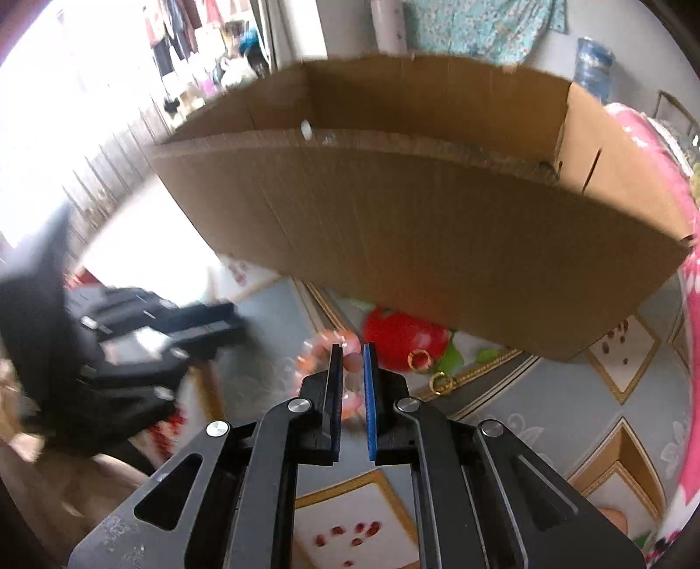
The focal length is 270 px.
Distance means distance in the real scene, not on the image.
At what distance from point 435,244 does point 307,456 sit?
84 mm

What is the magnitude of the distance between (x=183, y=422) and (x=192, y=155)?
16.9cm

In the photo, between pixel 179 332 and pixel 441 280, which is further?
pixel 179 332

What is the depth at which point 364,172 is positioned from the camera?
8.2cm

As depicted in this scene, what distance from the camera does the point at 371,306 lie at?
17.1 centimetres

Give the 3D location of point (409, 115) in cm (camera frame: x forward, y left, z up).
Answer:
(24.9, -5.7, 19.0)

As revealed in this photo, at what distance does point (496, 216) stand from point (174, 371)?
156mm

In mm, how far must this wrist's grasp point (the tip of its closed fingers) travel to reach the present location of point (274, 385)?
60

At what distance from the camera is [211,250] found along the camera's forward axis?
22.9 cm

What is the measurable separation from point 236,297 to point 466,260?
166 millimetres

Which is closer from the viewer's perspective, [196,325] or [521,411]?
[521,411]

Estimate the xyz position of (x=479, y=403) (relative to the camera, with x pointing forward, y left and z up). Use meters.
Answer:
(0.127, -0.067, -0.063)

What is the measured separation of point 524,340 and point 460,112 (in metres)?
0.231

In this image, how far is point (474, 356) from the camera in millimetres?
142

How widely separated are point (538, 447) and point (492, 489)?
0.102 m

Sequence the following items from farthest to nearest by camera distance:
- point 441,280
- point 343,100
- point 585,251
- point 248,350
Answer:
point 343,100 > point 248,350 > point 441,280 > point 585,251

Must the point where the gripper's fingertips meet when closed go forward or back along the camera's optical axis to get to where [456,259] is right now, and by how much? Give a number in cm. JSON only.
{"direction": "back", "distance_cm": 2.9}

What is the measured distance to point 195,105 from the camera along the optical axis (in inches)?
39.95

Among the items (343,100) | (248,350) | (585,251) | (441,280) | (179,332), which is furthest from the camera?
(343,100)

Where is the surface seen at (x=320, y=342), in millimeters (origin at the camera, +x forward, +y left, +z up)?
(154, 22, -32)

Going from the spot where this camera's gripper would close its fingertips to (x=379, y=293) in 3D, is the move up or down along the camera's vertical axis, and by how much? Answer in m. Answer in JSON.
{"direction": "up", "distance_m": 0.033}

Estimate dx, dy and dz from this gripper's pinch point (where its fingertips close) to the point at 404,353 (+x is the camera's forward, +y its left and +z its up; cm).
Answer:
(2.0, -2.6, -0.1)

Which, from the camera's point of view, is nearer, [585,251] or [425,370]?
[585,251]

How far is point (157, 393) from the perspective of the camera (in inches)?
3.83

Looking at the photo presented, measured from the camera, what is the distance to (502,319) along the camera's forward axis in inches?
4.73

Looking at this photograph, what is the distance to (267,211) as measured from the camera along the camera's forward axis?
5.06 inches

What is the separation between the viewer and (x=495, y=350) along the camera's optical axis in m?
0.141
